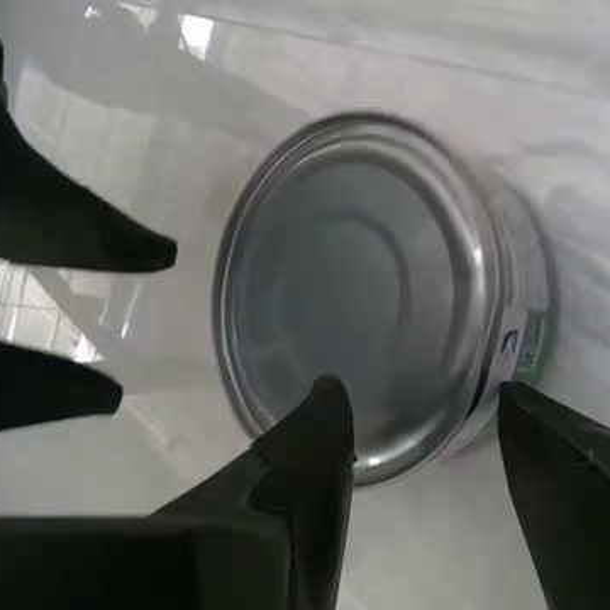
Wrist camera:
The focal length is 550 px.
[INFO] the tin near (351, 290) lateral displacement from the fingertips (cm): left 1.5
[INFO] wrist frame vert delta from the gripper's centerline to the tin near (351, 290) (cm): up 1.8
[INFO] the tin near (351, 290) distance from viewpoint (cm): 11.6
